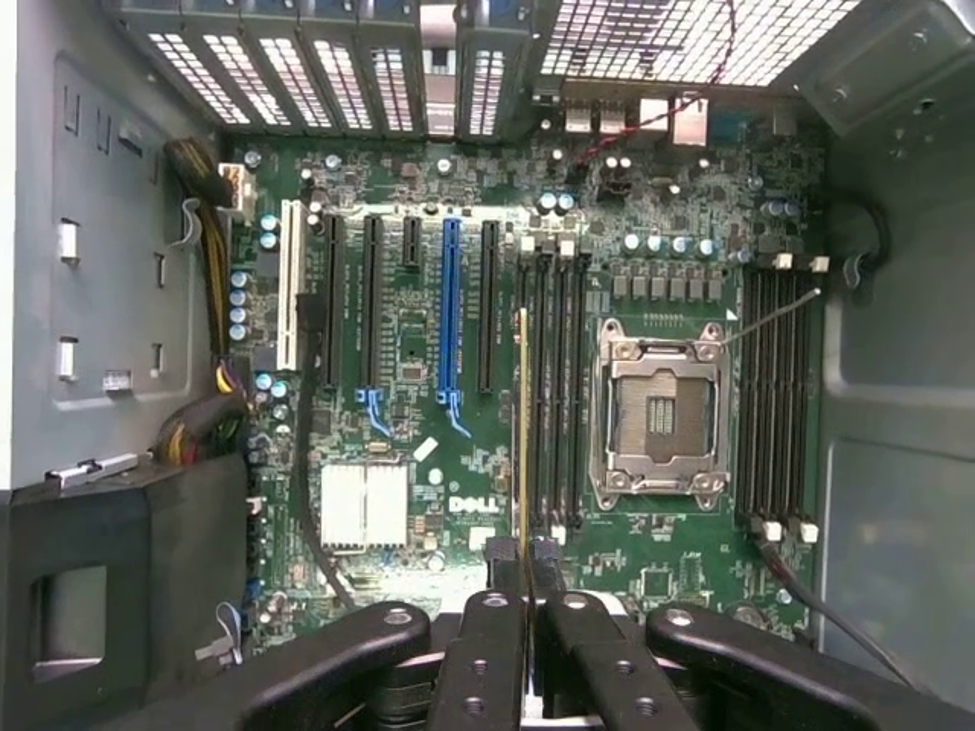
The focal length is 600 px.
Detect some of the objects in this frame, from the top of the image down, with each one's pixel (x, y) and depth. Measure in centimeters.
- black cable bundle: [198, 175], 24.6 cm
- black memory slot: [374, 227], 31.0 cm
- black memory slot: [489, 229], 31.3 cm
- black memory slot: [334, 232], 30.7 cm
- black memory slot: [412, 241], 31.0 cm
- white expansion slot: [293, 255], 30.1 cm
- black cable bundle: [872, 262], 29.9 cm
- green computer motherboard: [556, 309], 32.0 cm
- black cable bundle: [311, 309], 29.5 cm
- black memory slot: [792, 373], 32.8 cm
- black memory slot: [805, 390], 32.5 cm
- blue expansion slot: [448, 395], 31.0 cm
- silver CPU socket: [661, 407], 32.4 cm
- black memory slot: [748, 414], 32.5 cm
- black memory slot: [777, 437], 32.4 cm
- black memory slot: [538, 477], 32.0 cm
- black memory slot: [556, 492], 32.0 cm
- black memory slot: [764, 506], 32.6 cm
- black cable bundle: [777, 567], 30.7 cm

